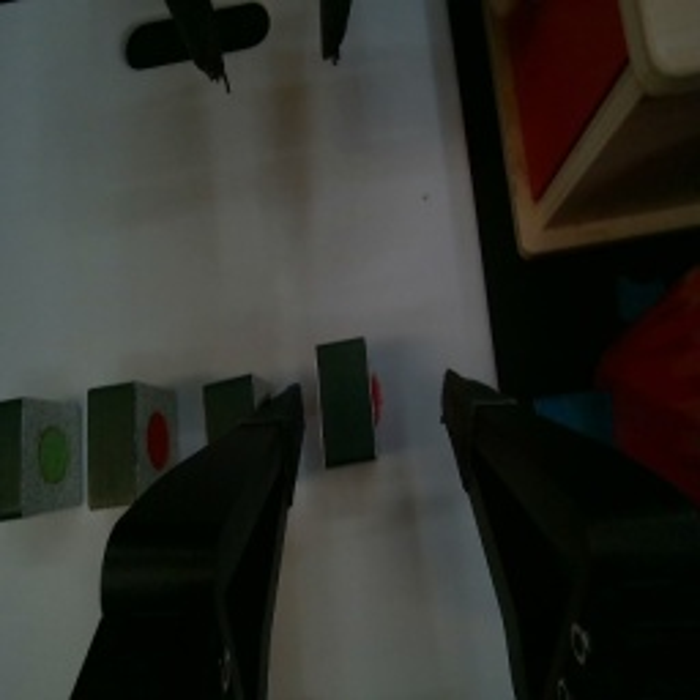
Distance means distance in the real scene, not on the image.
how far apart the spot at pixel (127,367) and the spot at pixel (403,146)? 6.1 in
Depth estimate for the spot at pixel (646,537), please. 2.8 in
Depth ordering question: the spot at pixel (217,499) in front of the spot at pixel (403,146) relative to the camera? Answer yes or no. yes
